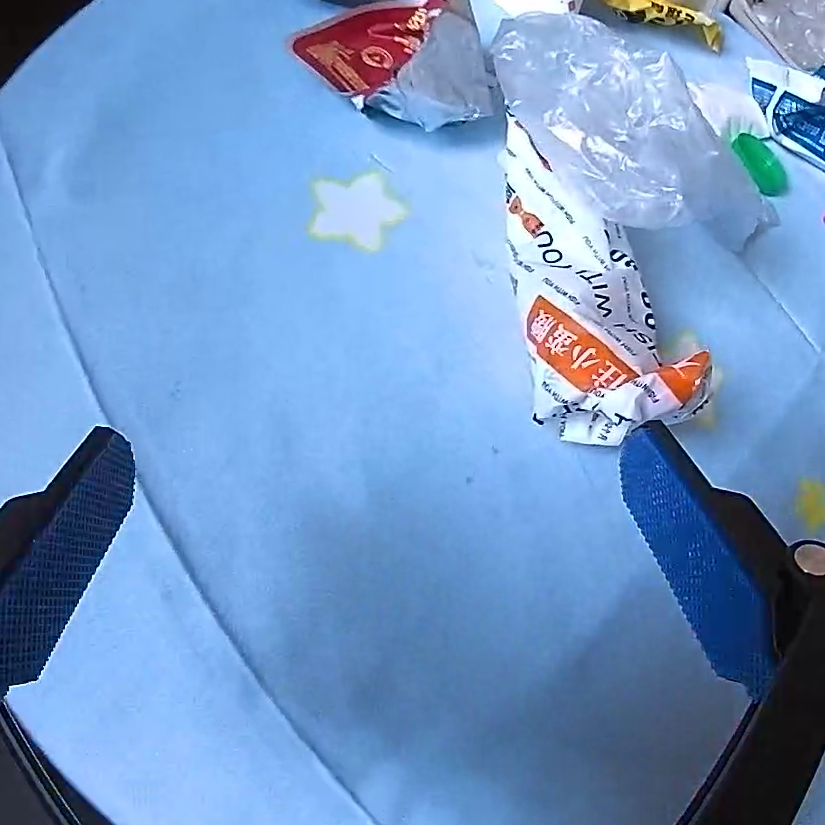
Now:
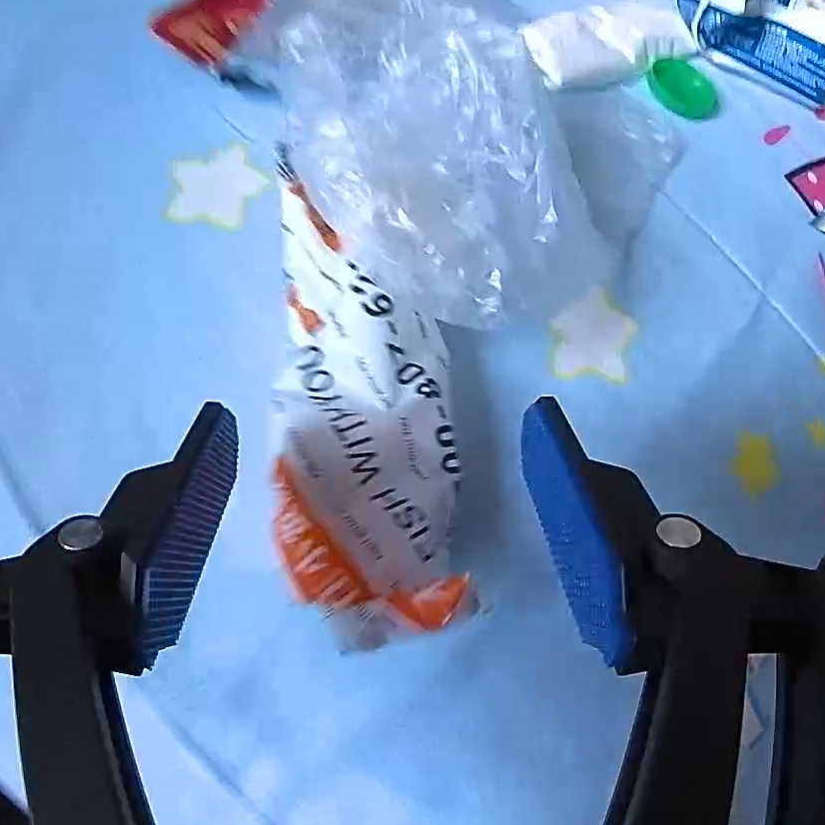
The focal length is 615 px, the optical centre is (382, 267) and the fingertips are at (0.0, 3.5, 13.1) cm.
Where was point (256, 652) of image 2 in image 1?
[380, 663]
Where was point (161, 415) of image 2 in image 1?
[299, 416]
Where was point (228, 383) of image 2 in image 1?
[369, 394]
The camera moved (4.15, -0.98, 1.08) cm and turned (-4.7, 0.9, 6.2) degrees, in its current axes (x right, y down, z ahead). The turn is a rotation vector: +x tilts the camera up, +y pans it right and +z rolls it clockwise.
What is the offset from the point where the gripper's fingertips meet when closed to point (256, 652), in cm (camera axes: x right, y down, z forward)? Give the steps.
Same point in image 1: (380, 663)
Lens distortion: too large to triangulate
Depth by eye ≈ 13.5 cm
Right of the camera ≈ -3.3 cm
Down from the camera ≈ 10.1 cm
From the fingertips = (right, down, depth) - fingertips = (-3.3, 10.1, 13.5) - (0.0, 3.5, 13.1) = (-3.3, 6.6, 0.4) cm
Between the fingers? no
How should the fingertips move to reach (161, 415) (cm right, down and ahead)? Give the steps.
Same point in image 1: (299, 416)
Lens distortion: too large to triangulate
Depth by eye ≈ 16.6 cm
Right of the camera ≈ -6.4 cm
Down from the camera ≈ 4.3 cm
From the fingertips = (right, down, depth) - fingertips = (-6.4, 4.3, 16.6) - (0.0, 3.5, 13.1) = (-6.4, 0.8, 3.5) cm
Between the fingers? no
